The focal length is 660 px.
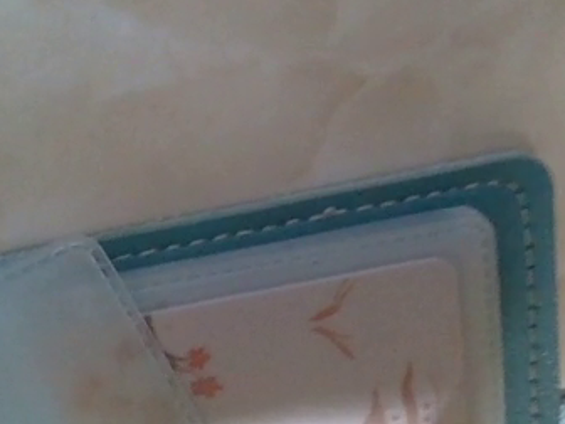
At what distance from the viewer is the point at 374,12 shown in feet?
0.258

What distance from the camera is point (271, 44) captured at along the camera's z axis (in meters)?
0.079

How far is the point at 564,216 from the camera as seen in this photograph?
3.52 inches

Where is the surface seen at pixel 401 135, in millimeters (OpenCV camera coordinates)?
(15, -9, 84)

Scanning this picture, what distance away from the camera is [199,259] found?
0.086 m

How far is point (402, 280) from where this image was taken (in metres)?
0.088

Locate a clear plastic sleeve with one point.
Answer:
[306, 248]

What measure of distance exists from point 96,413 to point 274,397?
2.5 cm

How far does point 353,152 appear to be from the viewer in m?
0.084

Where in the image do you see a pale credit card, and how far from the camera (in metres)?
(357,384), 0.091 metres

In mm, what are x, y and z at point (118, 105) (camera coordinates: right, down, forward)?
(-19, -12, 80)

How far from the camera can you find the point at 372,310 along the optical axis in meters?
0.088

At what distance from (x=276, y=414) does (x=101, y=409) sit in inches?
0.95

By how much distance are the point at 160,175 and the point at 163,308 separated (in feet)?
0.057

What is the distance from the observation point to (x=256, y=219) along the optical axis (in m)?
0.085
